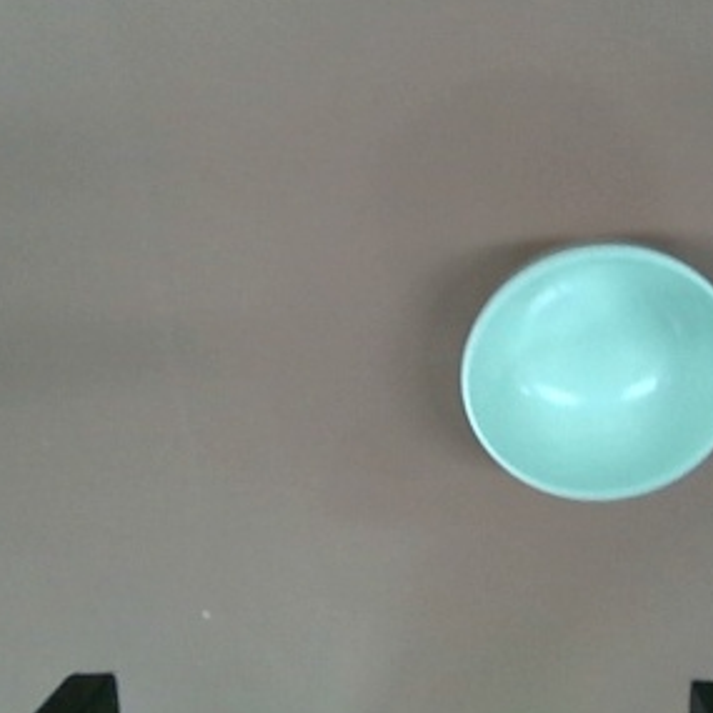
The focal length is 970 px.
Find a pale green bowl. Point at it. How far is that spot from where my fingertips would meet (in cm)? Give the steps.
Where the fingertips would meet: at (412, 701), depth ~ 16.4 cm
Pale green bowl: at (606, 359), depth ~ 50.5 cm
Forward = object depth - fingertip depth = 50.5 - 16.4 = 34.1 cm
Right of the fingertips ~ 7.8 cm
Down from the fingertips ~ -5.5 cm
Total distance = sqrt(forward**2 + right**2 + down**2) = sqrt(34.1**2 + 7.8**2 + (-5.5)**2) = 35.4 cm
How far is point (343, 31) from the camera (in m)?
0.441
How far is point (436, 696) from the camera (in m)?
0.625
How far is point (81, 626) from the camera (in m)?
0.599
